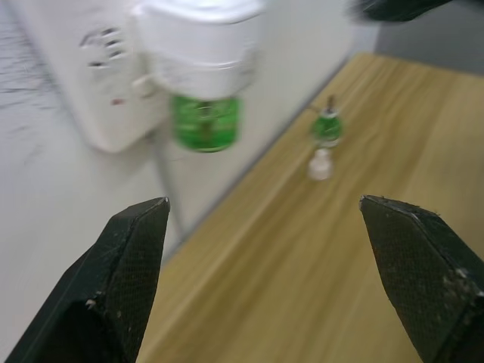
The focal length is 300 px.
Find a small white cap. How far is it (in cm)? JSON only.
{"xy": [320, 165], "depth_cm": 42.4}
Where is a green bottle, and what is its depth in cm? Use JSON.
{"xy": [206, 124], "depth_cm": 18.4}
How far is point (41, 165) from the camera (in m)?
0.183
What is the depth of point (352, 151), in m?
0.459
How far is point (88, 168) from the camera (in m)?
0.211
